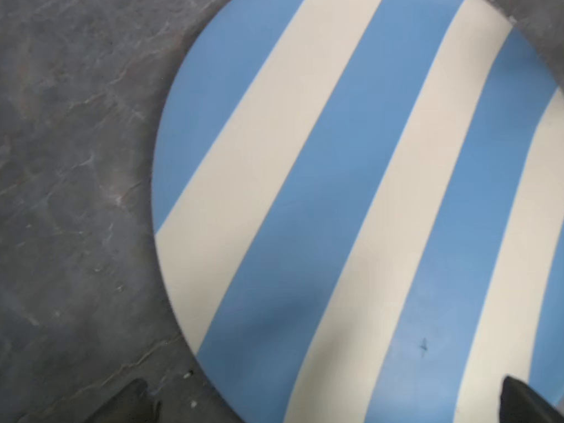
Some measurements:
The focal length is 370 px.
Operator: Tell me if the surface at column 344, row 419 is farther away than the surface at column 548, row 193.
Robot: no
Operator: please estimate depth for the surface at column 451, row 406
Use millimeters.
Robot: 143
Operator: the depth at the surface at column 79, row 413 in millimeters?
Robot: 125
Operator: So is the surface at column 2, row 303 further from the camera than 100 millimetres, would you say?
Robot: yes
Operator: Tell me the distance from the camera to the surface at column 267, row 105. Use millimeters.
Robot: 146
